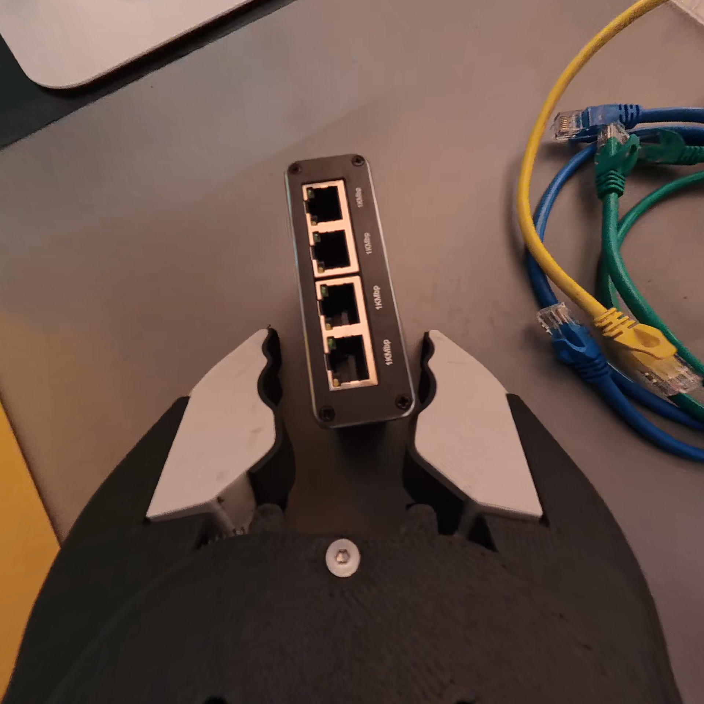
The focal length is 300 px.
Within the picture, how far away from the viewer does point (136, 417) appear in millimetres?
139

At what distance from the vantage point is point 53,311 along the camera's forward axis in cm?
15.1

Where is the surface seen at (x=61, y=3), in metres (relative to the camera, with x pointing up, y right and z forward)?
(0.229, -0.191, 0.194)

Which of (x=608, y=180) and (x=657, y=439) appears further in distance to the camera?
(x=608, y=180)

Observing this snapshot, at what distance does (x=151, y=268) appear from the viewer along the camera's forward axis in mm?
156

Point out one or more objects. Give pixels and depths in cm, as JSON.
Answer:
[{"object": "black switch", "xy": [343, 289], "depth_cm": 9.7}, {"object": "grey table", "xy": [152, 228], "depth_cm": 16.1}]

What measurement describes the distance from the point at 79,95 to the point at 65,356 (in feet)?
0.549

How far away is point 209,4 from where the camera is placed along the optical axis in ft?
0.632

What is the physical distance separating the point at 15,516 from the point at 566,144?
0.320 m

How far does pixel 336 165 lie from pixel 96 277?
141 mm

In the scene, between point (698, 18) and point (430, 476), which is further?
point (698, 18)

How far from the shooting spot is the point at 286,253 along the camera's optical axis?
15.7 centimetres

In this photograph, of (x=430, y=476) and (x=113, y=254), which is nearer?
(x=430, y=476)

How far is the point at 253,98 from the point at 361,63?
0.233ft

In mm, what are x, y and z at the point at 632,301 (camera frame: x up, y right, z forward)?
(22, 120, 127)

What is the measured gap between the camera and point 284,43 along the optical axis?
190 mm

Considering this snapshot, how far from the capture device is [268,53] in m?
0.188

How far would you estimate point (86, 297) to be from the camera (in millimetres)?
153
